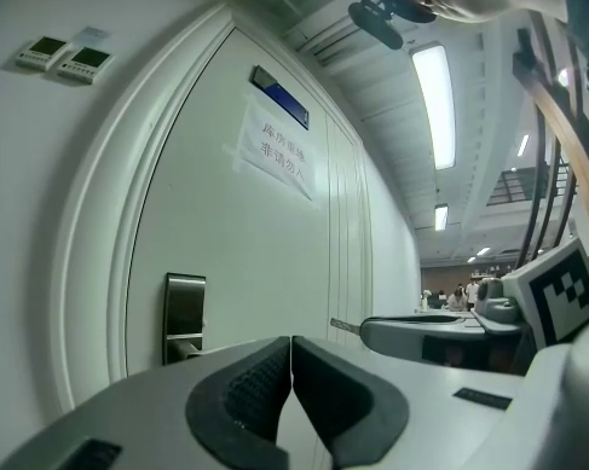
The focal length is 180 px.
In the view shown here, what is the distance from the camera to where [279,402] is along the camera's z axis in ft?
0.260

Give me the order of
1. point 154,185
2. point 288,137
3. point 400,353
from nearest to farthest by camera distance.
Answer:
point 400,353, point 154,185, point 288,137

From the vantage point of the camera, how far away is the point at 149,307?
0.227m

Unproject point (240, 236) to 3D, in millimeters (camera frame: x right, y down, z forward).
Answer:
(-118, 2, 385)

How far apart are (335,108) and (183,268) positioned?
1116mm

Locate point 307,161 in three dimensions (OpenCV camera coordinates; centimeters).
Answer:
(4.9, -26.7, 64.1)

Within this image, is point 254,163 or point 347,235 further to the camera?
point 347,235

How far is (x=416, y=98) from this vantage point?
3.869ft

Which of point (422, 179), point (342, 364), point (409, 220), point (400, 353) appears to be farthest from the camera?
point (409, 220)

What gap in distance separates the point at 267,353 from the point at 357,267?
82.4 cm

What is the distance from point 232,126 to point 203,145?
11.0 centimetres

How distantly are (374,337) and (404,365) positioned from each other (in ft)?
0.291

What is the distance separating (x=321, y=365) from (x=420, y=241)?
5.159 m

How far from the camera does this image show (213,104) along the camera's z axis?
0.372m

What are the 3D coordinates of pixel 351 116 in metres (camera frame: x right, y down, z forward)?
(0.439, -0.913, 1.260)

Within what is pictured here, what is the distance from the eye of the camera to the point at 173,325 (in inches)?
9.46

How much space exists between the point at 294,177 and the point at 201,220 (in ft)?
1.109

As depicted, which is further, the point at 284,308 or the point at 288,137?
the point at 288,137

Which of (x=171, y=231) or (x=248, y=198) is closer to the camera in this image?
(x=171, y=231)

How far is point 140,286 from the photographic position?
224mm

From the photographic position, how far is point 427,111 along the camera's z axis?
979 mm

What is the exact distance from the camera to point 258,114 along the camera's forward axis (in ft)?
1.584

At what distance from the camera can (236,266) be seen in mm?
366
